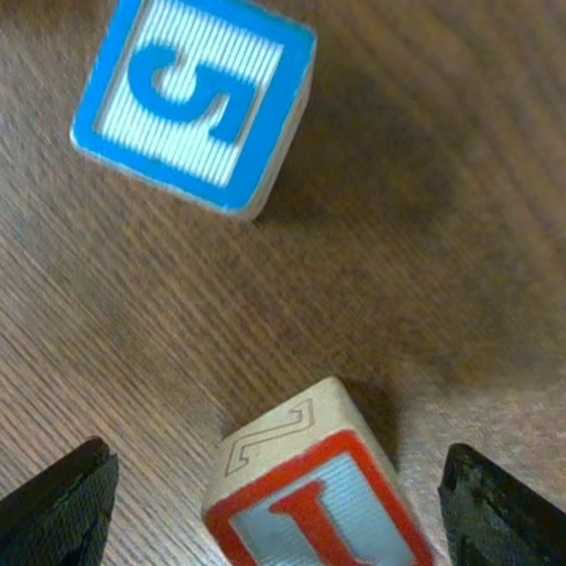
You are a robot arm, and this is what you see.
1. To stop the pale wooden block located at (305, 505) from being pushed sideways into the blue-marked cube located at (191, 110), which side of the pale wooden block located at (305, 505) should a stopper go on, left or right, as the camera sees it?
left
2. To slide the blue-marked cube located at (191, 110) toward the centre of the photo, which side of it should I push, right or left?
left
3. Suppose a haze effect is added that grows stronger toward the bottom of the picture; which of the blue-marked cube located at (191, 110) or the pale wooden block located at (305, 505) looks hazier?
the pale wooden block
